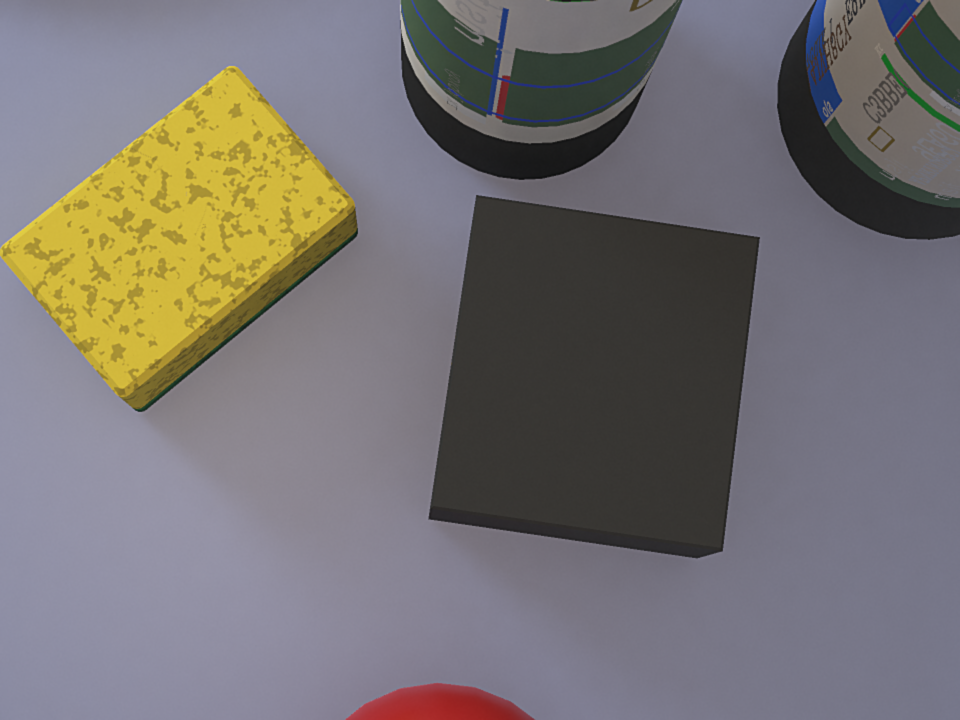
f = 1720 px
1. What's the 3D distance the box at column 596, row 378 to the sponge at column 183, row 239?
approx. 123 mm
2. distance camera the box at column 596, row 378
approx. 477 mm
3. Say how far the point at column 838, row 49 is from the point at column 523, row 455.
approx. 139 mm
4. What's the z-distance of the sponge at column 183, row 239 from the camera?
approx. 487 mm
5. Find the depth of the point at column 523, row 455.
approx. 473 mm
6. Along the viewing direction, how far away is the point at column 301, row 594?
approx. 508 mm
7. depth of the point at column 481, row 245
approx. 482 mm
